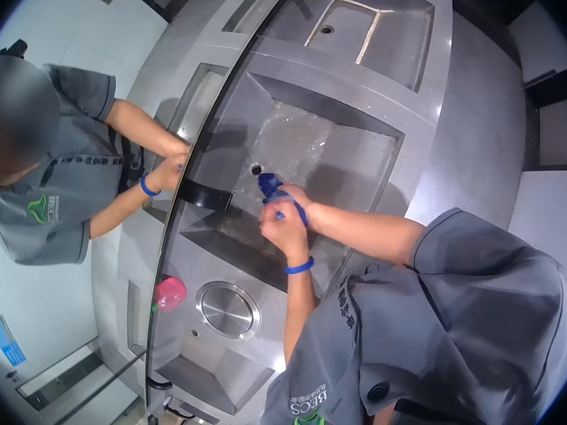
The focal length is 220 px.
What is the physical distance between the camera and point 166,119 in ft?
1.79

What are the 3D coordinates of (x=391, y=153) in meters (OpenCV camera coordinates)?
(0.283, -0.154, 0.508)

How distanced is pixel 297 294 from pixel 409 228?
8.82 inches

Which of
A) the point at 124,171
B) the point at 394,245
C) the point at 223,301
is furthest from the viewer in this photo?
the point at 223,301

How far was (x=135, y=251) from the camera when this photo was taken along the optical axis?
2.043ft

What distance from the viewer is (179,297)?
0.57m

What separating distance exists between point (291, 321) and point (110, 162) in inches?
19.75

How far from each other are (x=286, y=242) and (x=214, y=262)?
0.27 metres

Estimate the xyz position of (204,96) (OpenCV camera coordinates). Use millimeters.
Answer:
(-223, -329, 528)

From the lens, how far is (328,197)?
24.35 inches

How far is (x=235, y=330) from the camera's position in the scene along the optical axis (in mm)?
574

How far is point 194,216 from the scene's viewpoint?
60.5cm

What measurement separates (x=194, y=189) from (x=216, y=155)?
20.3 centimetres

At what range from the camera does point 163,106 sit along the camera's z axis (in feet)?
1.75

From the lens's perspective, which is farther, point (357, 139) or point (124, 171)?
point (357, 139)

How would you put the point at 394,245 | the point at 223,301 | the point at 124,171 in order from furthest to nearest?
1. the point at 223,301
2. the point at 124,171
3. the point at 394,245

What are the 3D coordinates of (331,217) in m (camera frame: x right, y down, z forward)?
(0.090, 0.009, 0.402)

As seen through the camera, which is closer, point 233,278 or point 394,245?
point 394,245

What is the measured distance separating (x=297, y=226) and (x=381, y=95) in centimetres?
38.6

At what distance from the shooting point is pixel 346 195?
1.900 ft

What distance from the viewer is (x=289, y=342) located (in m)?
0.33

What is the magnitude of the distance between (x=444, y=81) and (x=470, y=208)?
1238 millimetres
